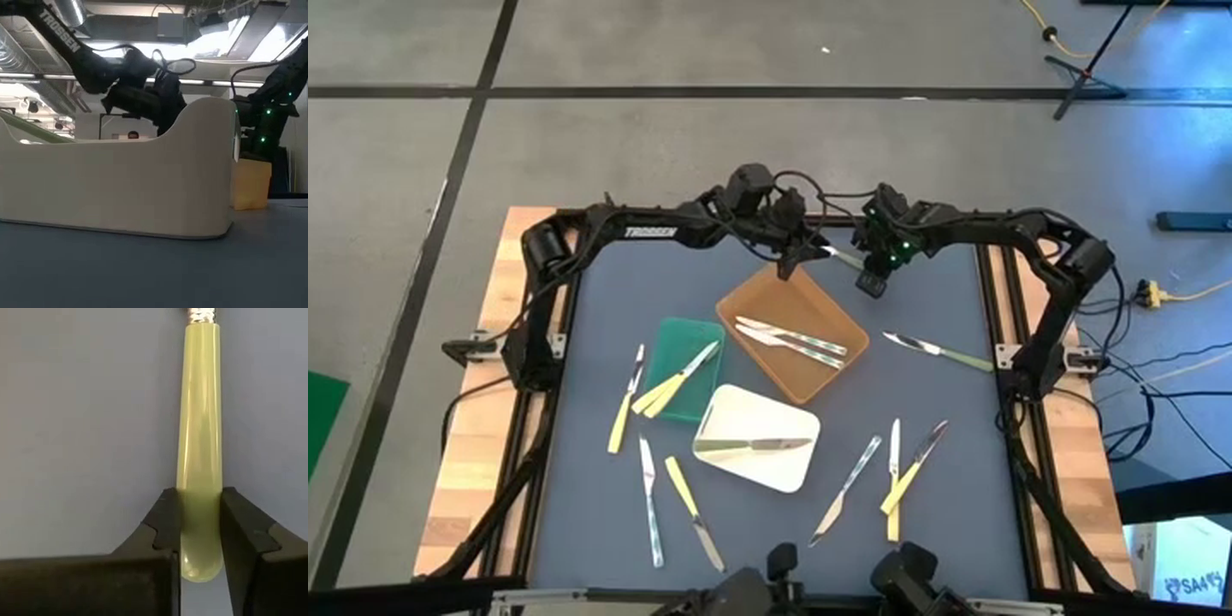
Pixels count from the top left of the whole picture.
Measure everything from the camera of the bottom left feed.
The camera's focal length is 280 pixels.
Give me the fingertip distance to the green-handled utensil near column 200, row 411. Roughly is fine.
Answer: 4cm away.
